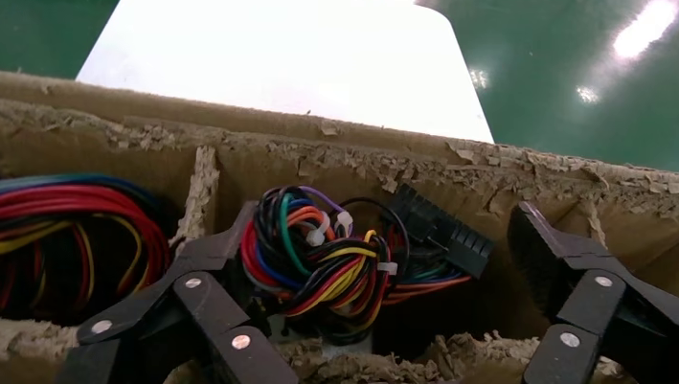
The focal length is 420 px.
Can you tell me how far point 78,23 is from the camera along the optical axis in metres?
1.72

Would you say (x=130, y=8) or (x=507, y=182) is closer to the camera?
(x=507, y=182)

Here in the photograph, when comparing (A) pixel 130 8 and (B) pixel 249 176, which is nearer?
(B) pixel 249 176

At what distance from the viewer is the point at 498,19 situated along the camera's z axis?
2.43 metres

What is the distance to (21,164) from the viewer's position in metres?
0.19

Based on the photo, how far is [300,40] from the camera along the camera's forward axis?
686 millimetres

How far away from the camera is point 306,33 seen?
2.306ft

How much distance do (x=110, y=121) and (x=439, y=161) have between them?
0.15m

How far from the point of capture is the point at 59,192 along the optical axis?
160 millimetres

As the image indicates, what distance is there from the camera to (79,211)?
162mm

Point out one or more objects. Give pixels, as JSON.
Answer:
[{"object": "supply", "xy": [324, 260]}]

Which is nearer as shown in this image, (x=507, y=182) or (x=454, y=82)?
(x=507, y=182)

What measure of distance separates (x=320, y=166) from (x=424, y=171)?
52 millimetres

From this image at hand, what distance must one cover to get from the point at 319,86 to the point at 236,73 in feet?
0.39

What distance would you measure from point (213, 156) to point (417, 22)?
2.372ft

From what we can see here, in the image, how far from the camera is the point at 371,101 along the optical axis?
0.63 meters

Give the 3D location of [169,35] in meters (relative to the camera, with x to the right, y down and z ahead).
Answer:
(-0.248, -0.229, 0.625)

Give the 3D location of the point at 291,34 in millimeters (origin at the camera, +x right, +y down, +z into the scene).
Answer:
(-78, -257, 690)
